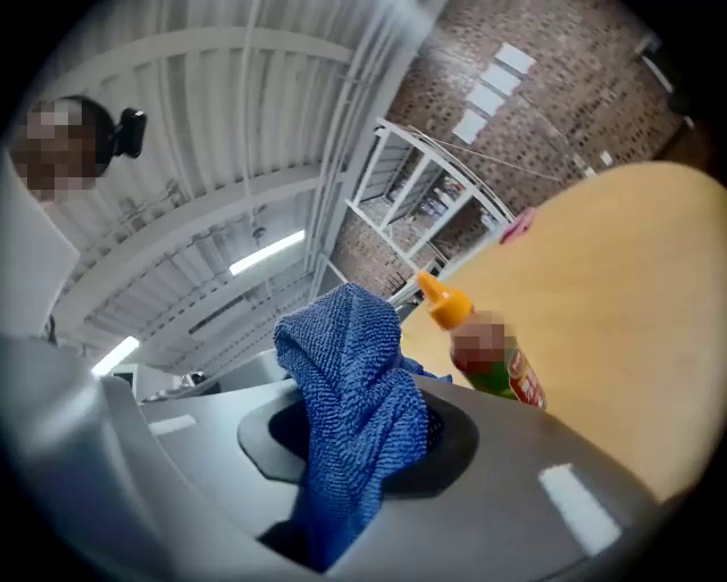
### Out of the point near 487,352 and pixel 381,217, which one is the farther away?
pixel 381,217

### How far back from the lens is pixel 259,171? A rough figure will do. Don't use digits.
six feet

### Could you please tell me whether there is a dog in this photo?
No, there isn't.

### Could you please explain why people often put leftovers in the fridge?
The cold slows the growth of bacteria, so the food stays safe to eat for longer.

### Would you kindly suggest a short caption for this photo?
Blue cloth in a robot's gripper

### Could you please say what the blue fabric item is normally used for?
Wiping and drying surfaces

